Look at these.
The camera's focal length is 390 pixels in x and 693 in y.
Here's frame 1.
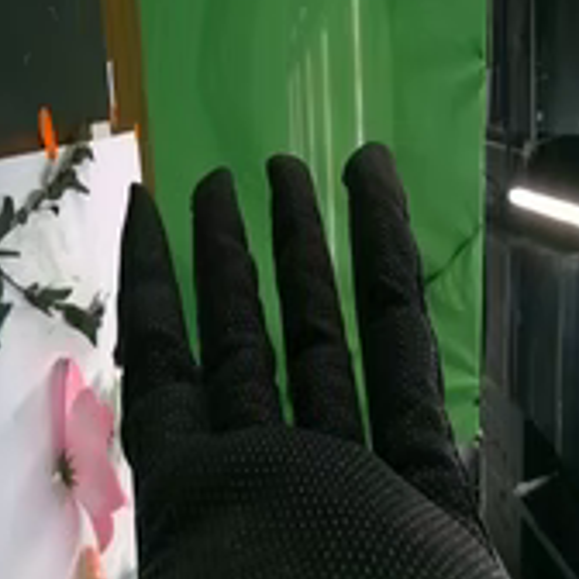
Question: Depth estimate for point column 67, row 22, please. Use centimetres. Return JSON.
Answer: {"value_cm": 29.8}

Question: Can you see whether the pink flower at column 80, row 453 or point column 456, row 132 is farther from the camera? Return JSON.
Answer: {"value": "point column 456, row 132"}

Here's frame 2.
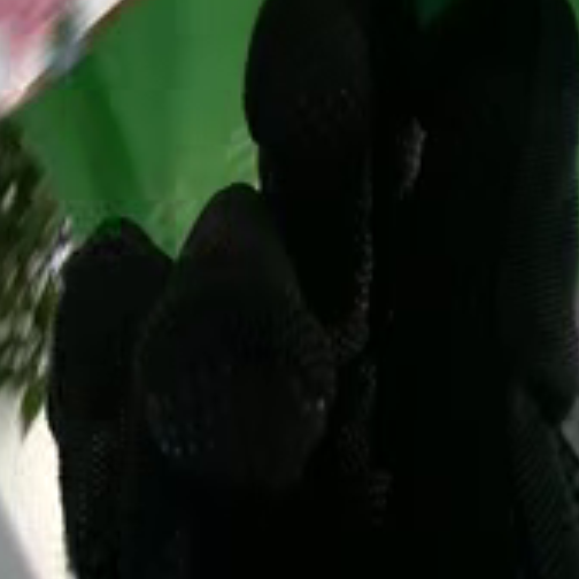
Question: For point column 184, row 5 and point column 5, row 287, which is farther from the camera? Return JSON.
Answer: {"value": "point column 5, row 287"}

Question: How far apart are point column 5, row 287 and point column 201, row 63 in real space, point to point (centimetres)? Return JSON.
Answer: {"value_cm": 202.3}

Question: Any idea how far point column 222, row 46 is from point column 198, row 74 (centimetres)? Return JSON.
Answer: {"value_cm": 9.8}

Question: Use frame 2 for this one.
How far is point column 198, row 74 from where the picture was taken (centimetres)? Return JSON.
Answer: {"value_cm": 129.9}

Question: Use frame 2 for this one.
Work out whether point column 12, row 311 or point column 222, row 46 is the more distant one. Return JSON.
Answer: {"value": "point column 12, row 311"}

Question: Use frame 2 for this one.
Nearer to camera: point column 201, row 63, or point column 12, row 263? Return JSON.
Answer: {"value": "point column 201, row 63"}

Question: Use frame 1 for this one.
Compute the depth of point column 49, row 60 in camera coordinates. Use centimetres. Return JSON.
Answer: {"value_cm": 26.7}

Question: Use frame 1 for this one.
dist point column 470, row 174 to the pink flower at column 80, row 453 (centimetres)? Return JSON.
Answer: {"value_cm": 102.2}

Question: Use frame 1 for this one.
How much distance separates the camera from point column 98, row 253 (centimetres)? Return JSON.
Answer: {"value_cm": 33.0}

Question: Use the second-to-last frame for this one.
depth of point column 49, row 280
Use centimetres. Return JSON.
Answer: {"value_cm": 25.4}

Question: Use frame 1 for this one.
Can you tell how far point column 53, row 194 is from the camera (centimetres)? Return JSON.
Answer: {"value_cm": 26.3}

